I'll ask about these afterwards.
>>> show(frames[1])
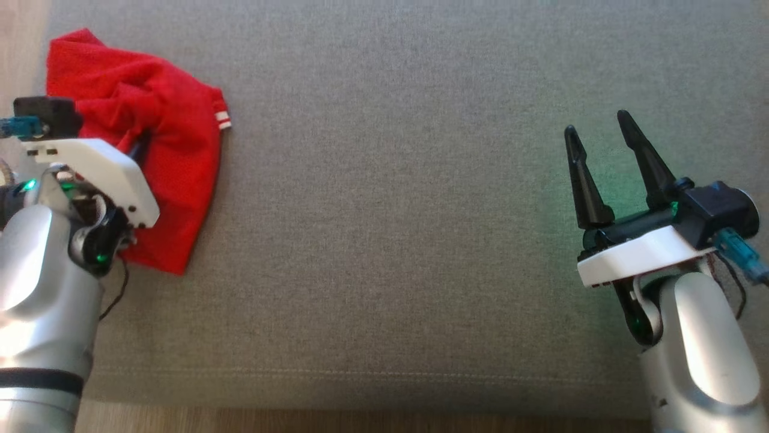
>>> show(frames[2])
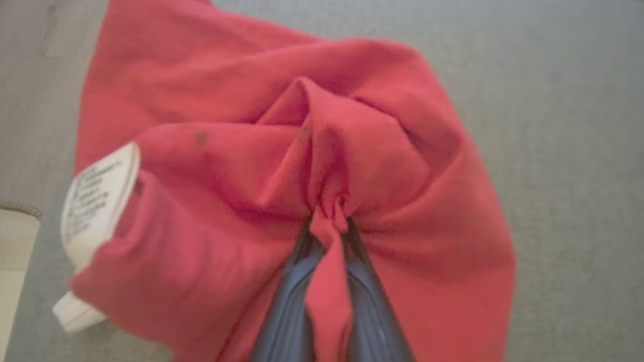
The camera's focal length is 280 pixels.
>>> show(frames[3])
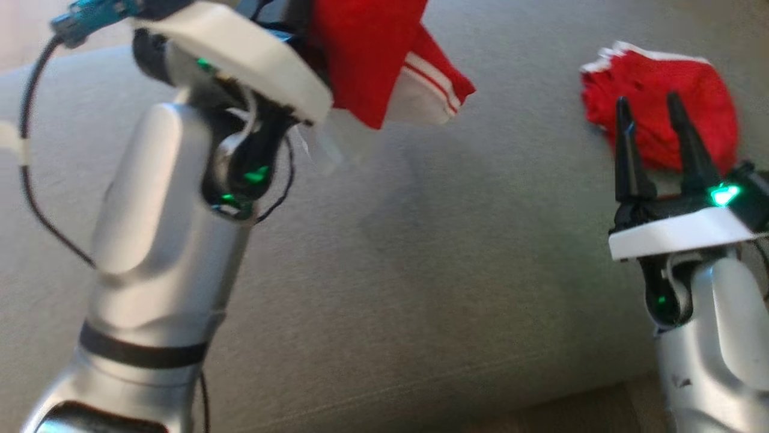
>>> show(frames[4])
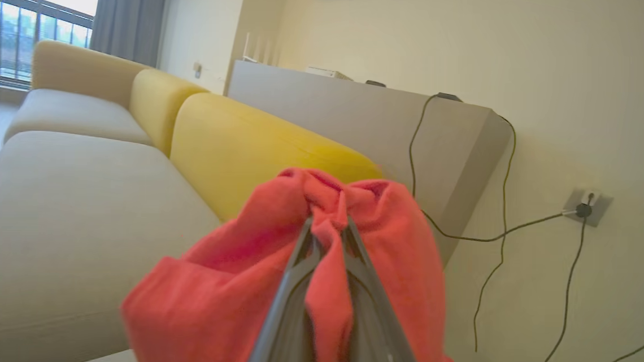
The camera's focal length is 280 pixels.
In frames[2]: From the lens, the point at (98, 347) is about 12 centimetres away.
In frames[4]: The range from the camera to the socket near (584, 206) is 69 centimetres.
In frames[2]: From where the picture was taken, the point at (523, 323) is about 12 centimetres away.
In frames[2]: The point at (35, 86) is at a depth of 62 centimetres.
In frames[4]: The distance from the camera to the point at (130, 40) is 289 centimetres.
